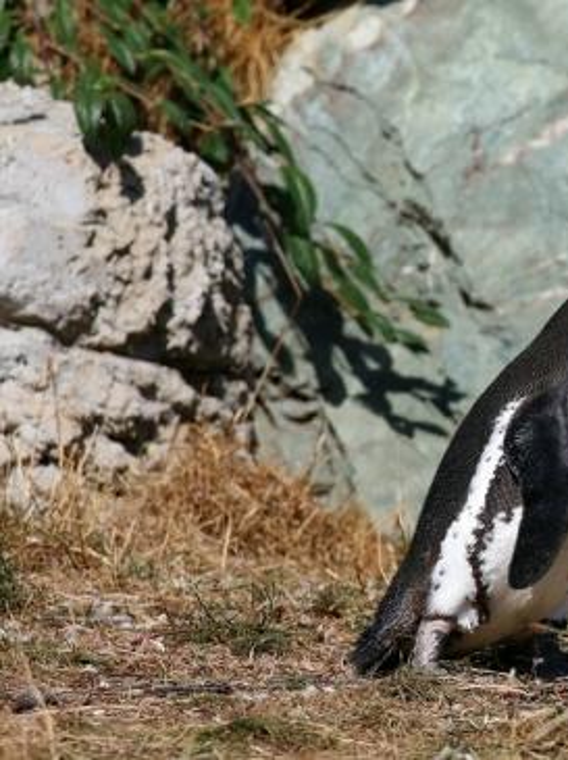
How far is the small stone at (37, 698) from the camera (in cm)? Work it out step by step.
Edge pixels: (11, 704), (56, 696)
Actual span ≈ 8.7 cm
Span in pixels = √((56 - 11)² + (704 - 696)²) = 46 px
Focal length ≈ 4490 px
Depth = focal length × actual span / span in pixels = 4490 × 8.7 / 46 = 849.2 cm
